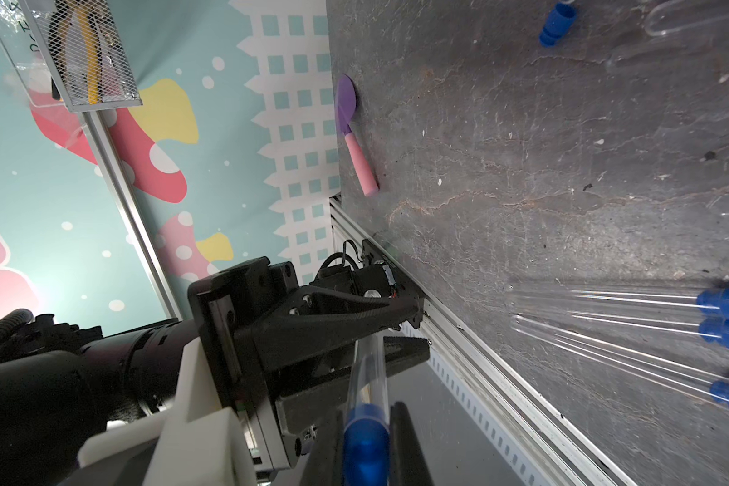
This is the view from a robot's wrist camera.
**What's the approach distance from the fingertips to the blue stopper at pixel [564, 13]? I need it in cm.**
18.4 cm

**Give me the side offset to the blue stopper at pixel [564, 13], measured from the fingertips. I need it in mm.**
right by 130 mm

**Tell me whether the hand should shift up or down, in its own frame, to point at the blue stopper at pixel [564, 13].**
up

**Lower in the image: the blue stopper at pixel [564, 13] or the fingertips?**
the fingertips

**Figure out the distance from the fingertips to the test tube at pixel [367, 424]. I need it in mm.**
13 mm

